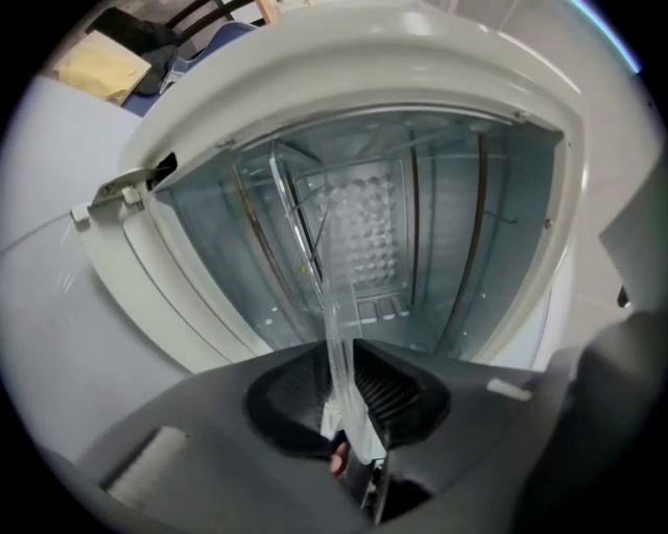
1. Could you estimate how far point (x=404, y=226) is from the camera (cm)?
around 29.9 centimeters
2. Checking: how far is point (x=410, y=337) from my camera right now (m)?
around 0.272 meters
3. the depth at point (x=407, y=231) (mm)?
around 297 millimeters
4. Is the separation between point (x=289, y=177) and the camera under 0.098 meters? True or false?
false
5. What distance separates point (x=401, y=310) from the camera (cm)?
around 33.0 centimeters
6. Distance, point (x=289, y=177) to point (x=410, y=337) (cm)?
around 35.2 centimeters
